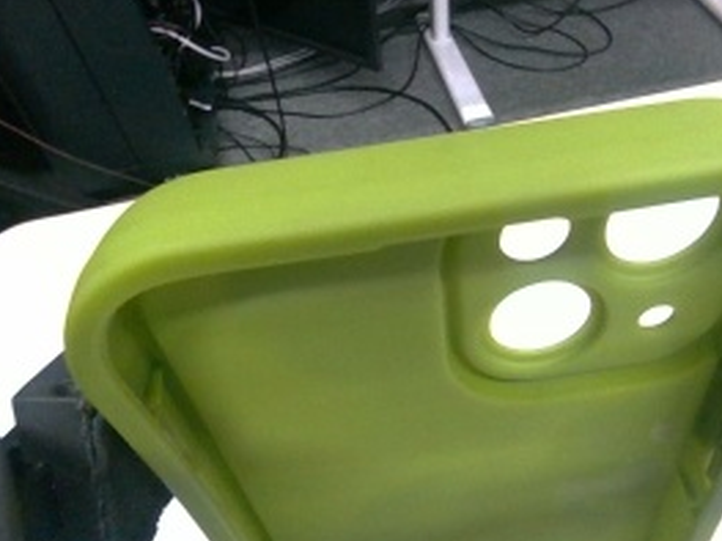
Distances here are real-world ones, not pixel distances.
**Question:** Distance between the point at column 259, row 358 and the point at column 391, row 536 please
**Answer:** Straight line: 0.047 metres.

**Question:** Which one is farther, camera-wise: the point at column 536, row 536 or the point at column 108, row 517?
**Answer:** the point at column 536, row 536

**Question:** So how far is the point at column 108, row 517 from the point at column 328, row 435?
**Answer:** Somewhere around 0.029 metres.

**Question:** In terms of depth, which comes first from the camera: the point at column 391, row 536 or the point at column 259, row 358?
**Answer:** It looks like the point at column 259, row 358 is nearer.

